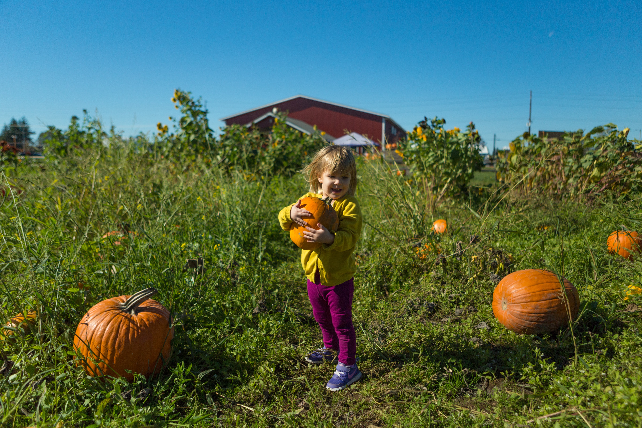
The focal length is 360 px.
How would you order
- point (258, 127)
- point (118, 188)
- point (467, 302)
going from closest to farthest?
point (467, 302) < point (118, 188) < point (258, 127)

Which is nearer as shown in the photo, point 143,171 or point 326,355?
point 326,355

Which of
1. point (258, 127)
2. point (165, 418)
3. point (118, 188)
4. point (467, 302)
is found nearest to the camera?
point (165, 418)

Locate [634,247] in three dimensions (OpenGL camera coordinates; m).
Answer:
(2.56, -0.27, -2.95)

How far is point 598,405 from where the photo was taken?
156 centimetres

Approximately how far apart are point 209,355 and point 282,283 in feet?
4.42

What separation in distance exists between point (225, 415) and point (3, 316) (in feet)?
4.79

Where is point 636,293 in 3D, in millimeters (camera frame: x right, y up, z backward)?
(2054, -519, -2354)

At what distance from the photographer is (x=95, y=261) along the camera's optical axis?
292 centimetres

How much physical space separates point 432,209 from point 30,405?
435 cm

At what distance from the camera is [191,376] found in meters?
2.21

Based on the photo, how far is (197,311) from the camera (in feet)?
9.08

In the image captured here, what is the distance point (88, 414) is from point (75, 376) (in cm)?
27

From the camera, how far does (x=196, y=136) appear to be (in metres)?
7.73

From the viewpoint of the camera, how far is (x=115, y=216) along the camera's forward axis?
3703 mm

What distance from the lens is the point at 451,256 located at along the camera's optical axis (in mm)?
3240

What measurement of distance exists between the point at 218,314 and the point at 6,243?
1.43 m

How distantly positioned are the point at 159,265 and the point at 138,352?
0.92m

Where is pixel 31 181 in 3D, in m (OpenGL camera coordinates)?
(-2.63, 0.30, -3.28)

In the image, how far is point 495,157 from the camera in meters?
7.80

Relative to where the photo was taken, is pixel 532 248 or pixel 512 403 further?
pixel 532 248

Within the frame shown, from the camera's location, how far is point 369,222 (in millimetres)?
4645

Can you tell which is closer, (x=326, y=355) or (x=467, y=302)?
(x=326, y=355)
